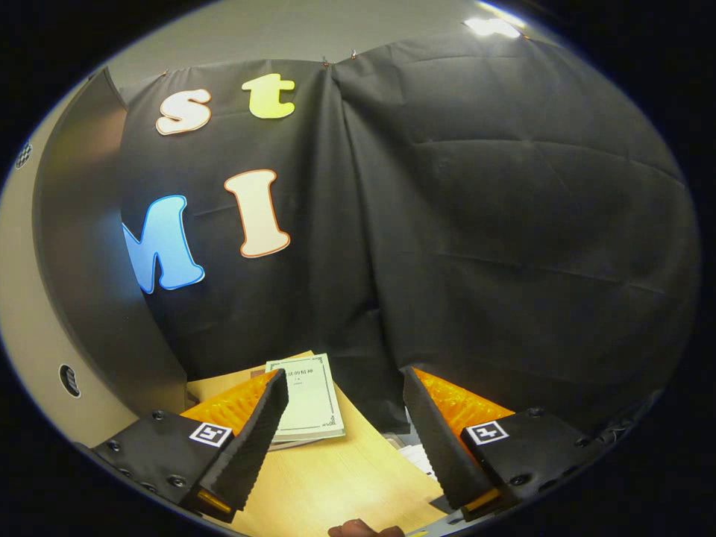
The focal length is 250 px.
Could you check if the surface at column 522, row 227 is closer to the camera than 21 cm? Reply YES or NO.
NO

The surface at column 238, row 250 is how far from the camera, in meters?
It's about 0.682 m away.

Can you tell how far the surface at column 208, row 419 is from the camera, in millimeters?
It's 72 mm away.

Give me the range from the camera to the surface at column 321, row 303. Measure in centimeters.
It's about 86.6 cm away.

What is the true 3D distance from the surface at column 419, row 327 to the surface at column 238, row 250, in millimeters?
The distance is about 658 mm.

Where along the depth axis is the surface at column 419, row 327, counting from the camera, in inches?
Roughly 30.2 in.

